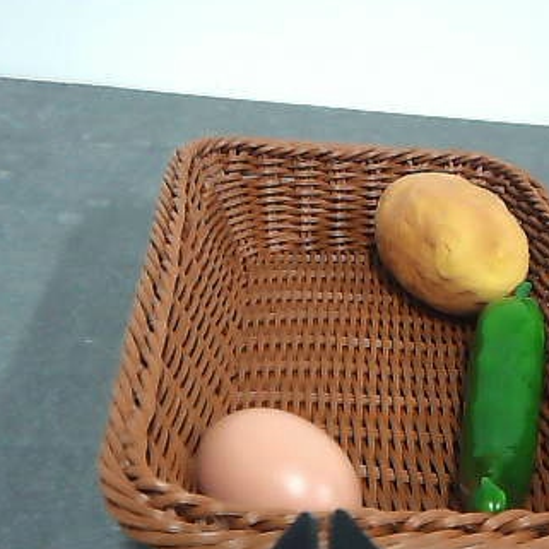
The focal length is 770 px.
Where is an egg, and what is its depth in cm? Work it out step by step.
Pixel: (264, 457)
Opposite edges: (197, 459), (348, 459)
Apparent size = 348 - 197 = 151 px
True size ≈ 4.8 cm
Depth = focal length * true size / apparent size = 770 * 4.8 / 151 = 24.5 cm
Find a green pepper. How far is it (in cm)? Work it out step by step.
Pixel: (503, 394)
Opposite edges: (465, 393), (540, 400)
Apparent size = sqrt((540 - 465)^2 + (400 - 393)^2) = 75 px
True size ≈ 2.9 cm
Depth = focal length * true size / apparent size = 770 * 2.9 / 75 = 29.8 cm
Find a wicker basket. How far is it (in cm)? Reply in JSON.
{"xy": [267, 308], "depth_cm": 39.0}
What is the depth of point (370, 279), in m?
0.421
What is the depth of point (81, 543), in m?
0.264
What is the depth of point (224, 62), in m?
0.678
